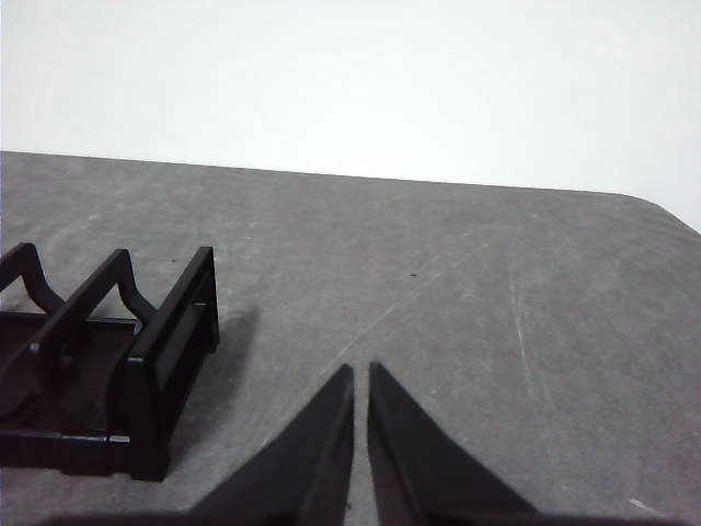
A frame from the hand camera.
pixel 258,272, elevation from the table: 0.0in
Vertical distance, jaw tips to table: 5.6in
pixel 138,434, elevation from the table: 1.2in
